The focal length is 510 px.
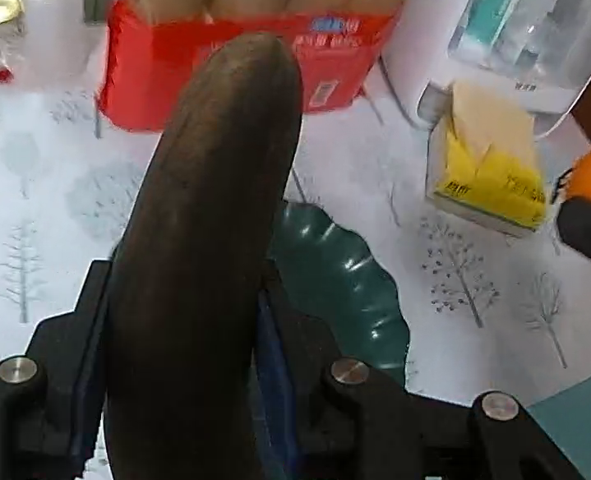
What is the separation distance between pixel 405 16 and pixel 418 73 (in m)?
0.07

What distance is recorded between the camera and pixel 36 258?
36.0 centimetres

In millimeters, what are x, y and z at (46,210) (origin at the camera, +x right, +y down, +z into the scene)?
(-206, -21, 385)

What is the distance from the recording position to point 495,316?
0.47 metres

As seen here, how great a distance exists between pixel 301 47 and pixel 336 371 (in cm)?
38.8

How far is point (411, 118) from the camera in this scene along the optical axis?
0.56 m

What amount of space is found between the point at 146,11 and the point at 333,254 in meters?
0.24

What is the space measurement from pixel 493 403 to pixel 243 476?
0.183 feet

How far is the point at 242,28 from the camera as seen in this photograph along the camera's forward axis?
37.1 cm

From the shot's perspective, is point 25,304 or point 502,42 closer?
point 25,304

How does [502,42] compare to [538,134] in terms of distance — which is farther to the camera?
[538,134]

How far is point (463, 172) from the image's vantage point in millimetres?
485

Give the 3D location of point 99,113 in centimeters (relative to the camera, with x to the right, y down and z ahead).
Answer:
(-19.1, -12.2, 45.7)

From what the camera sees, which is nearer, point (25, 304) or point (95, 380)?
point (95, 380)

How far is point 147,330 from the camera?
0.09 m

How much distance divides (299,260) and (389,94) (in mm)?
285

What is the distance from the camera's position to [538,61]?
20.06 inches

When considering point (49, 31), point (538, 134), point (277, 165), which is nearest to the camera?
point (277, 165)

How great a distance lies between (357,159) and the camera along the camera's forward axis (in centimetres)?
52.1

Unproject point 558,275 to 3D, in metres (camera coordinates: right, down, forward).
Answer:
(0.299, 0.051, 0.517)

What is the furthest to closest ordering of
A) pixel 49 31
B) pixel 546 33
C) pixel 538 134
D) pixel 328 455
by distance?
1. pixel 538 134
2. pixel 546 33
3. pixel 49 31
4. pixel 328 455

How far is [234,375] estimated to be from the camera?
0.10 m

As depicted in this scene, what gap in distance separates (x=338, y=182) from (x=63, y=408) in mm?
440
